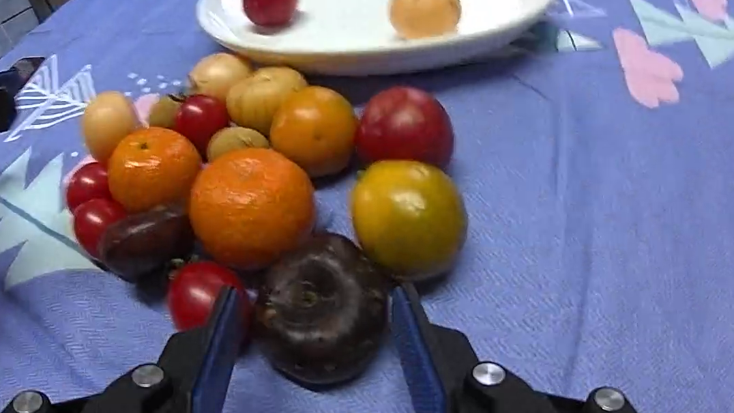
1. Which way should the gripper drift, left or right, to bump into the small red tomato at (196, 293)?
left
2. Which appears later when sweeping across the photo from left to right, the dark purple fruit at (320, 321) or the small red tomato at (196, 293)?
the dark purple fruit
